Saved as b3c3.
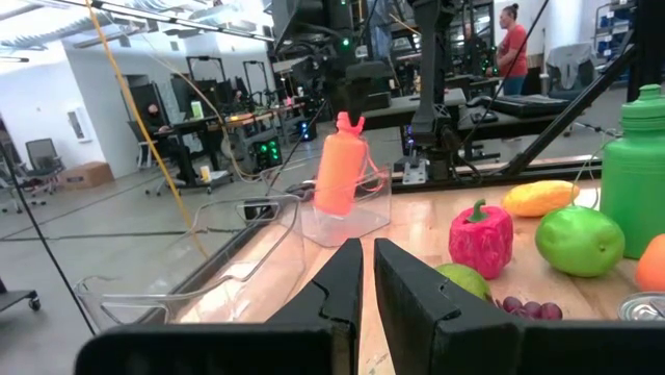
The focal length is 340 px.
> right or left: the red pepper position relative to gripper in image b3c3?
right
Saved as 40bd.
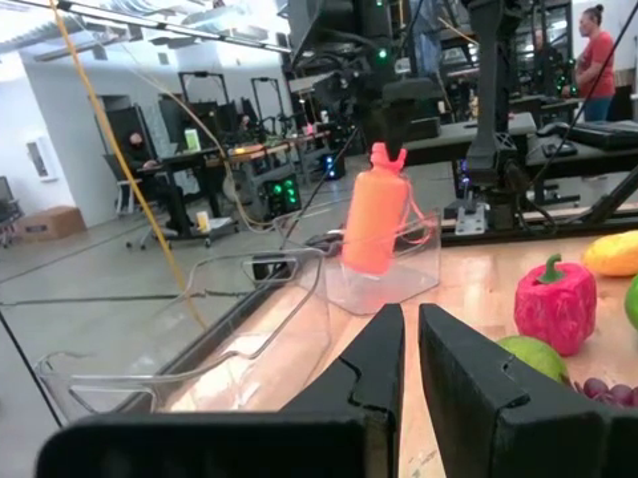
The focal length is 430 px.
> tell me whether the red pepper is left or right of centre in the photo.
right
